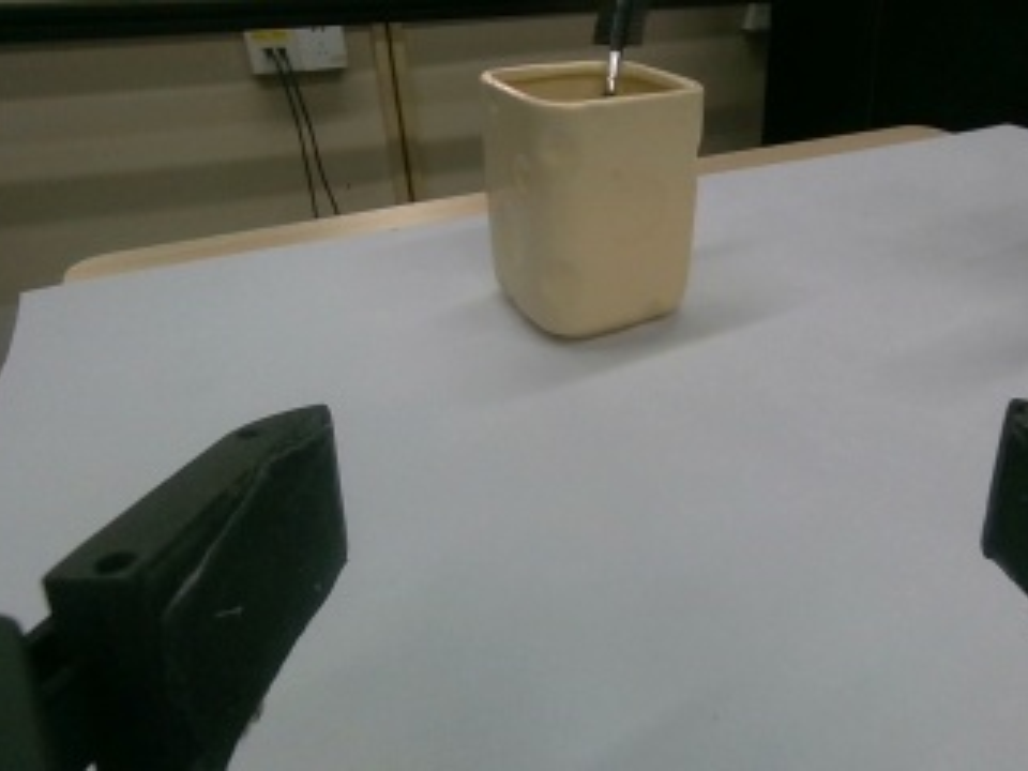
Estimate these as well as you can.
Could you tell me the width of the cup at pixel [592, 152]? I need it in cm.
9.5

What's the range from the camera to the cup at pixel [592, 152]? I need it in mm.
277

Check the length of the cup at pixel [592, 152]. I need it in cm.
13.5

